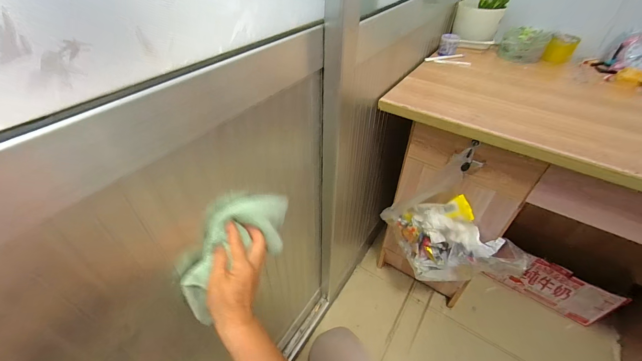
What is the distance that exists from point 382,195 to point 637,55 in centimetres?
78.2

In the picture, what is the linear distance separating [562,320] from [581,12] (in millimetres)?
953

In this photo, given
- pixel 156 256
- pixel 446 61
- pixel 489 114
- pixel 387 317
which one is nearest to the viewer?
pixel 156 256

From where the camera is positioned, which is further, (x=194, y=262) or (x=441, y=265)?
(x=441, y=265)

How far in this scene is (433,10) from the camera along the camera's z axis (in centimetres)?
76.7

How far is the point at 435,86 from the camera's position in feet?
2.435

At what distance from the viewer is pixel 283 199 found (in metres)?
0.517

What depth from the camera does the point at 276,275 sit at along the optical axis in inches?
25.32

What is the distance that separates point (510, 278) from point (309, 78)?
1.068m

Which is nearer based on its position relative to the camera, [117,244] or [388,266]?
[117,244]

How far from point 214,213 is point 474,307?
1.039 m

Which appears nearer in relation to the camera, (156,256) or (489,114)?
(156,256)

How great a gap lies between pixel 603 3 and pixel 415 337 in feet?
3.621

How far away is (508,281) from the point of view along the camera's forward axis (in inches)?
41.39

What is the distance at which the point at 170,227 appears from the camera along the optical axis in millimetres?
351

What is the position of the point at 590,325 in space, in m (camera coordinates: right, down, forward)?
(0.905, 0.487, 0.950)

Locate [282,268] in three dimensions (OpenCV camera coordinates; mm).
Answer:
(-89, 206, 659)

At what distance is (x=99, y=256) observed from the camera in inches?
11.59

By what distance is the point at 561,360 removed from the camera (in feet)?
3.162

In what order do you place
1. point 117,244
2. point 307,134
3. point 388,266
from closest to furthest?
point 117,244, point 307,134, point 388,266

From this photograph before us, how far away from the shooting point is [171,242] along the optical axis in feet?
1.180

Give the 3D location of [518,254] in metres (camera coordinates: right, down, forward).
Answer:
(0.452, 0.170, 0.647)

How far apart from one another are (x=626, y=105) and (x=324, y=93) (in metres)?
0.787
